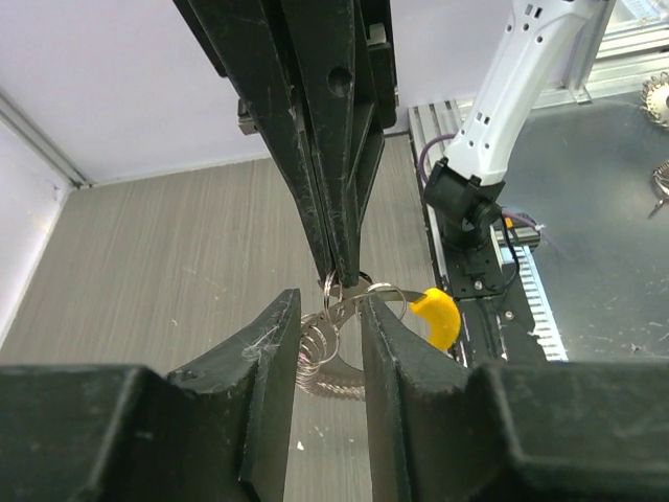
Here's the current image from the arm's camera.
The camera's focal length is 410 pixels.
- How far into the scene is the spot at (x=226, y=100), counting from the camera? Measure in centimetres. Number only.
= 74.7
- Estimate depth: the spot at (x=609, y=230). Measure in centimetres. Number only.
= 56.5
- Distance of the spot at (x=172, y=367) from the lens? Measure in centimetres. Number only.
= 58.0
- What distance is there between the spot at (x=172, y=367) and the spot at (x=465, y=355)? Measure in centimetres. Number only.
= 40.2
- Give the depth of the spot at (x=576, y=342) relative to the camera. Measure in centimetres. Number only.
= 49.3
